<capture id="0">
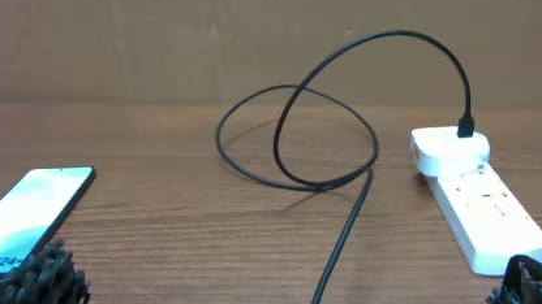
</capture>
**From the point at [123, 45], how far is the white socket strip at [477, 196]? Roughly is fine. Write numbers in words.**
fifty-two centimetres

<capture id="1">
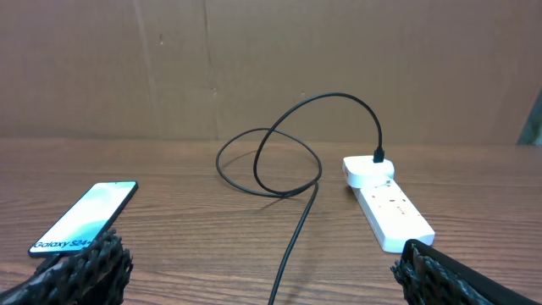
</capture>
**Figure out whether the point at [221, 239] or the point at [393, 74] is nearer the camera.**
the point at [221, 239]

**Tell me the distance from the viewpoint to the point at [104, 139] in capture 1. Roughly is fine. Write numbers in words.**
sixty-seven centimetres

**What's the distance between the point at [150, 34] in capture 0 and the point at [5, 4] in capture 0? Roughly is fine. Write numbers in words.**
twenty-two centimetres

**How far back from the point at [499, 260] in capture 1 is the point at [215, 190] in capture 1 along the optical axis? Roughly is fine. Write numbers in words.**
fourteen centimetres

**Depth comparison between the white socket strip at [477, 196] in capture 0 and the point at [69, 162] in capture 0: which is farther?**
the point at [69, 162] in capture 0

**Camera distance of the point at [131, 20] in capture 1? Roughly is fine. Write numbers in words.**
fifty-six centimetres

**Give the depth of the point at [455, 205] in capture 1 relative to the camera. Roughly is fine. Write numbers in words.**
forty-one centimetres

